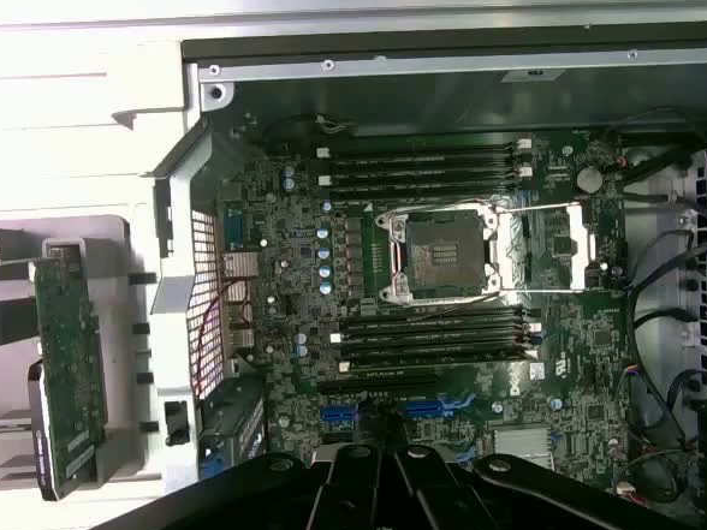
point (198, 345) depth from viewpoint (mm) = 270
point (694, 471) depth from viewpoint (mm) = 334
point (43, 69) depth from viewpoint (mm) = 372
